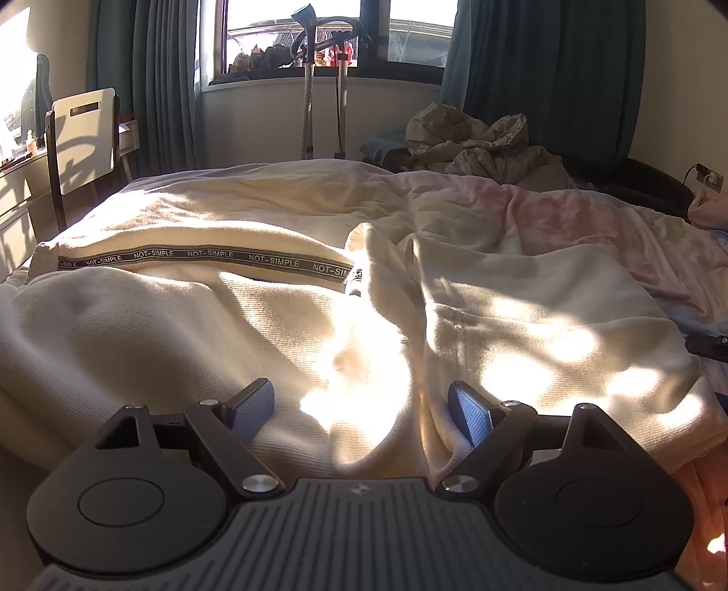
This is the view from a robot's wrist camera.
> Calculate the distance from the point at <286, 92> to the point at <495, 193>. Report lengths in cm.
134.1
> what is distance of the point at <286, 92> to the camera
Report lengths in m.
1.400
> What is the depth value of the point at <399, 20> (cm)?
130.5
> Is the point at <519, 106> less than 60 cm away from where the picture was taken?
No.
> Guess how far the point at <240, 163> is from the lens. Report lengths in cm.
159.2
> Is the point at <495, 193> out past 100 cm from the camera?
No.
